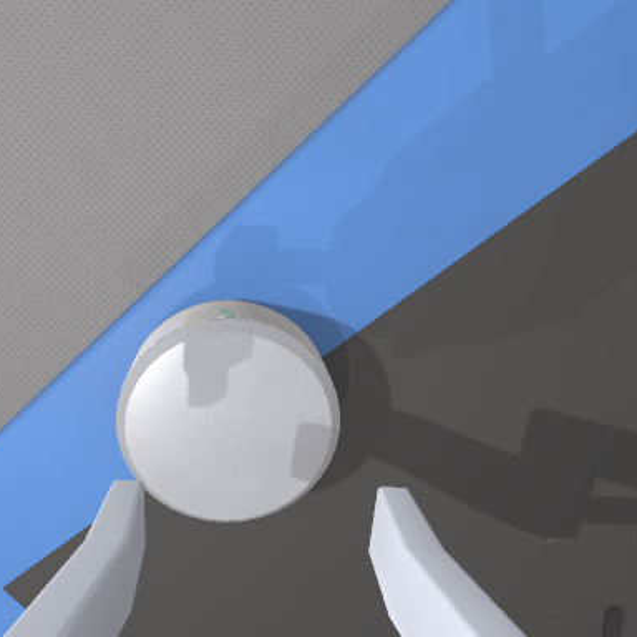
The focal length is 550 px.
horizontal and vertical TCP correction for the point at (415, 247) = 67 millimetres to the right, 50 millimetres up
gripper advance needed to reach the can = 60 millimetres
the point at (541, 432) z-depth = 248 millimetres
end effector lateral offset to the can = 9 millimetres to the left
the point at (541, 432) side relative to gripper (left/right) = right
